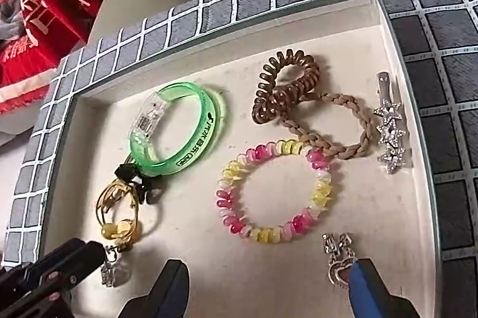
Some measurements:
Q1. Give me the direct distance from the tray near (255,294) to the brown coil near (274,100). In millimeters, please. Format: JSON
A1. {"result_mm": 122}

Q2. Need depth of the tray from the camera. In millimeters, please. Format: JSON
A2. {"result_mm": 193}

Q3. Sanity check: how long is the brown coil near (274,100) really? In millimeters, please. Format: JSON
A3. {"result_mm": 55}

